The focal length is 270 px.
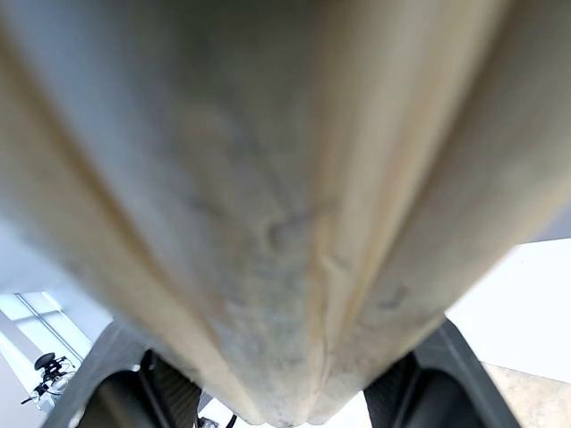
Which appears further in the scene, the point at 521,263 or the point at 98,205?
the point at 521,263

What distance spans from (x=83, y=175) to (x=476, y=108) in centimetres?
6.4

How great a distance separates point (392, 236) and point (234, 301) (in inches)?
1.27

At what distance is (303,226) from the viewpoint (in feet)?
0.149

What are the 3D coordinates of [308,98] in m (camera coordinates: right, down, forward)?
(0.003, -0.016, 0.038)

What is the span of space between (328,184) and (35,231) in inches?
3.65

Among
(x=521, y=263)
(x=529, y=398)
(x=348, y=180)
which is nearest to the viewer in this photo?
(x=348, y=180)

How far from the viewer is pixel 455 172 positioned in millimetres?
42

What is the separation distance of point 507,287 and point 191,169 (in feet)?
1.528

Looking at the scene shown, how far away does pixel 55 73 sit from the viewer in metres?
0.049

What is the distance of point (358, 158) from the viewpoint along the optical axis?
4.2cm

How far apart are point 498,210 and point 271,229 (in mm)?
37

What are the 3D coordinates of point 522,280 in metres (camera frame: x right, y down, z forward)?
(0.315, 0.088, 0.359)

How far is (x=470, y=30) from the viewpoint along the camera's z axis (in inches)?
1.45

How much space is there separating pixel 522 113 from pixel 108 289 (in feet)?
0.237

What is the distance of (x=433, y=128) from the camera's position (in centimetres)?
4.1

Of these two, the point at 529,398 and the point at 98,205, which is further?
the point at 529,398

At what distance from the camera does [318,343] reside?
5.7 cm

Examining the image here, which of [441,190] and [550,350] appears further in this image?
[550,350]

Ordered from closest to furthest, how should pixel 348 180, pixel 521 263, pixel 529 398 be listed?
pixel 348 180, pixel 529 398, pixel 521 263

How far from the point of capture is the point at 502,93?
0.124ft

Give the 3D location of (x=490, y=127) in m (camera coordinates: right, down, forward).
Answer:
(0.029, -0.012, 0.039)

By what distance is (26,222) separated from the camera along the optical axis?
0.270 feet
